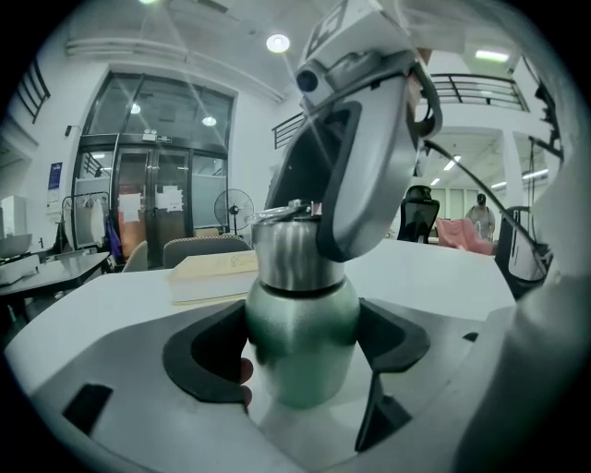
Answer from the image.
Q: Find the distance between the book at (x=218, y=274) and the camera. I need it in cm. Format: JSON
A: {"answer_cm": 20.4}
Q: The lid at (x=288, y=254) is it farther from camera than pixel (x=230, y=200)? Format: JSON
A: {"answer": false}
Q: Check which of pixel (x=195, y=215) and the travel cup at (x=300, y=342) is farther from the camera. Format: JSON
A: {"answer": "pixel (x=195, y=215)"}
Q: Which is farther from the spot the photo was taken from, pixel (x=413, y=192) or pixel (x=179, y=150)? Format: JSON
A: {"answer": "pixel (x=179, y=150)"}
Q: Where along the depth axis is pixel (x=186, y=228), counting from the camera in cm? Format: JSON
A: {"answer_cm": 254.9}
